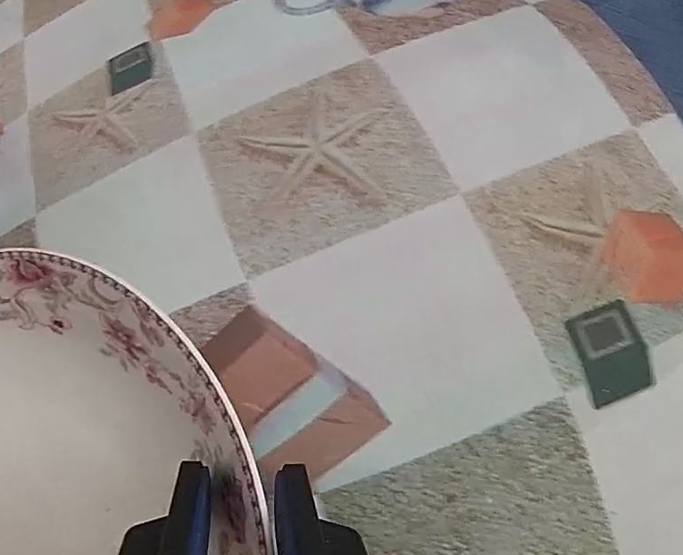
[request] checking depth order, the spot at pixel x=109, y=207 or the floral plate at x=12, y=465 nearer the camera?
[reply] the floral plate at x=12, y=465
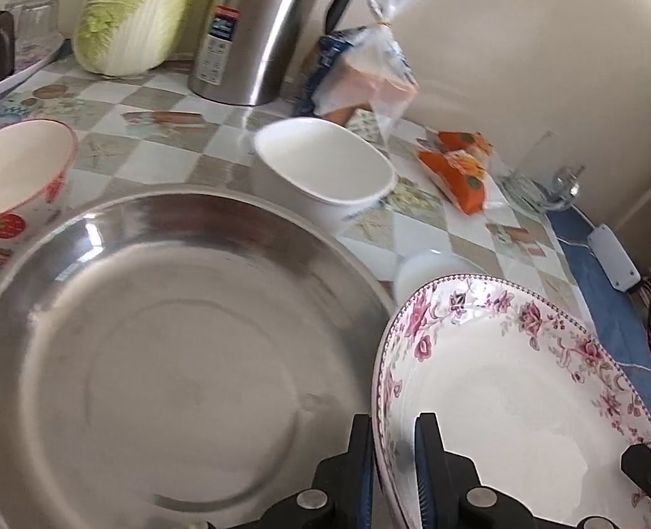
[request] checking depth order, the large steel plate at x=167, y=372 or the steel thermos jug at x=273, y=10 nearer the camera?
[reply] the large steel plate
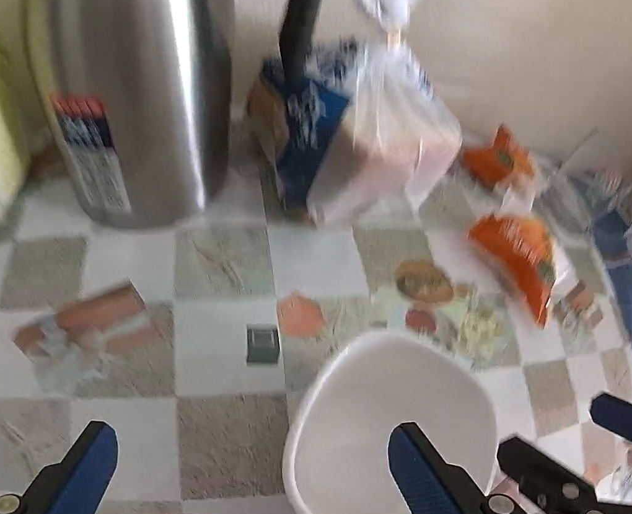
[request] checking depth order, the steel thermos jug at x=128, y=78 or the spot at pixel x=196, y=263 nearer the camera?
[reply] the steel thermos jug at x=128, y=78
